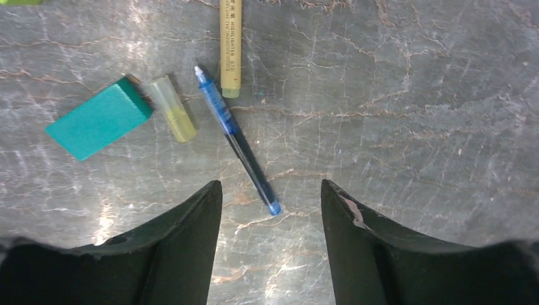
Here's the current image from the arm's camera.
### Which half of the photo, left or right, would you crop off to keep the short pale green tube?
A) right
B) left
A

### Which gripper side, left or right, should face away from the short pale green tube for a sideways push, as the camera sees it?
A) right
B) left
A

